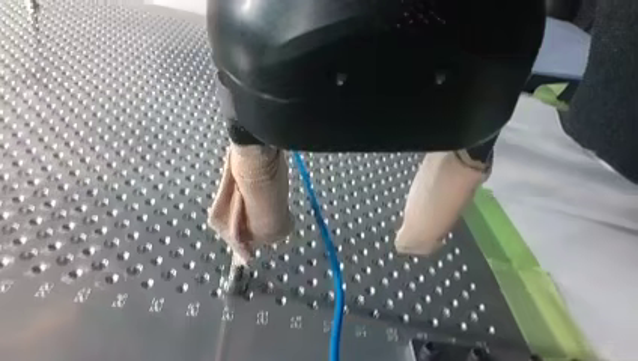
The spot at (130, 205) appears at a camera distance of 326 mm.
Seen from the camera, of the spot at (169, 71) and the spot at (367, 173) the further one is the spot at (169, 71).
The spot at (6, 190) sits 312 mm from the camera.
